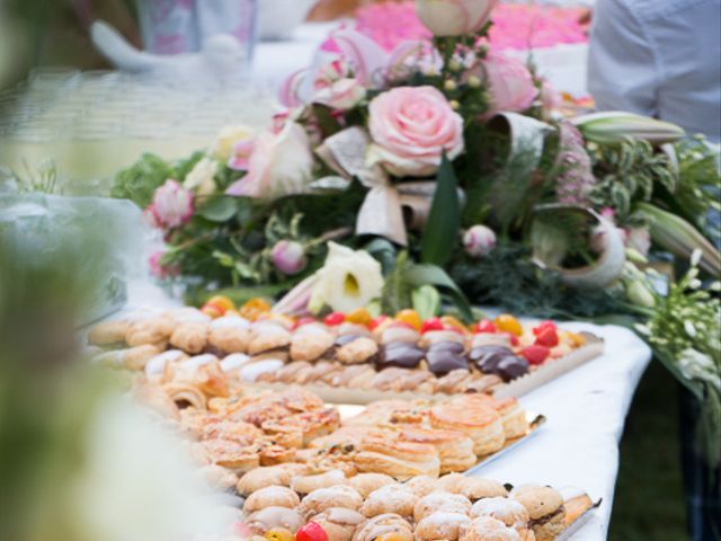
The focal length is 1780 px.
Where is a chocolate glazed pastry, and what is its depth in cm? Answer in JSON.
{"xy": [498, 362], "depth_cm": 153.4}
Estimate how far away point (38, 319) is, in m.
0.700
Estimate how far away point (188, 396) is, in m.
1.434
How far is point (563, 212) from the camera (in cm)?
191.7
